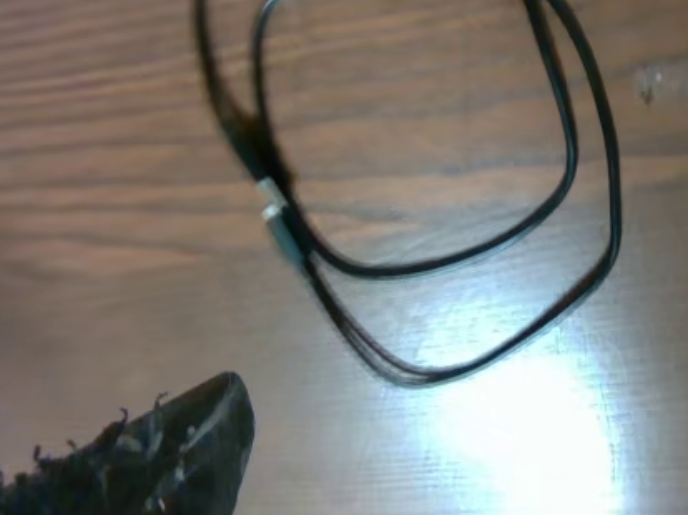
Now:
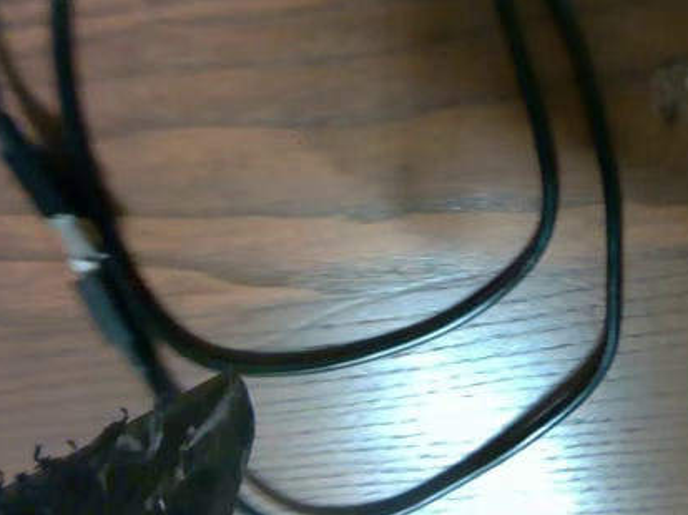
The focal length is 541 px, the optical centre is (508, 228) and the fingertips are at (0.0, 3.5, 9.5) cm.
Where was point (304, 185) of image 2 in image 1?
[412, 154]
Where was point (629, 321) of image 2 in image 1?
[626, 235]
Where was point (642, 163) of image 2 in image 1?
[631, 130]
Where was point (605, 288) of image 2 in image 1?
[609, 213]
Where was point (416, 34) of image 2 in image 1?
[483, 53]
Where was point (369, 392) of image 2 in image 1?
[457, 289]
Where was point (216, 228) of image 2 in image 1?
[355, 185]
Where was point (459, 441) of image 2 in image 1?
[517, 319]
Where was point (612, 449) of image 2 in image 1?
[618, 321]
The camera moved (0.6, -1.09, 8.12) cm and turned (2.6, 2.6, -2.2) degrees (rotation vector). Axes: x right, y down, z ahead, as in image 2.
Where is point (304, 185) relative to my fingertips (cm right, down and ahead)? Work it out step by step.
Same point in image 1: (412, 154)
Lens distortion: small
Corrected for the turn = (412, 154) rotated by (-2.6, -2.6, 2.2) degrees = (390, 174)
Shift in x = 390 - 304 = 86 px
Pixels from centre = 390 - 508 = -118 px
Depth = (focal length * move right - pixels from centre * move ahead) / shift = (541 * 0.6 - (-118) * 8.12) / 86 = (324.6 - (-958.16)) / 86 = 1282.76 / 86 = 14.9 cm
Right of the camera = (x - centre x) * depth / focal length = (304 - 508) * 14.9 / 541 = -5.6 cm
Down from the camera = (y - centre y) * depth / focal length = (185 - 228) * 14.9 / 541 = -1.2 cm
Offset = (right, down, depth) - fingertips = (-5.6, -1.2, 14.9) - (0.0, 3.5, 9.5) = (-5.6, -4.7, 5.4) cm
Between the fingers? no
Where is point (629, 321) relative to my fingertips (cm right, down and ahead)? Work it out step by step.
Same point in image 1: (626, 235)
Lens distortion: small
Corrected for the turn = (626, 235) rotated by (-2.6, -2.6, 2.2) degrees = (600, 263)
Shift in y = 263 - 321 = -58 px
Pixels from centre = 263 - 228 = 35 px
Depth = (focal length * move down - pixels from centre * move ahead) / shift = (541 * (-1.09) - 35 * 8.12) / (-58) = (-589.69 - 284.2) / (-58) = -873.89 / (-58) = 15.1 cm
Right of the camera = (x - centre x) * depth / focal length = (629 - 508) * 15.1 / 541 = 3.4 cm
Down from the camera = (y - centre y) * depth / focal length = (321 - 228) * 15.1 / 541 = 2.6 cm
Offset = (right, down, depth) - fingertips = (3.4, 2.6, 15.1) - (0.0, 3.5, 9.5) = (3.4, -0.9, 5.6) cm
Between the fingers? no
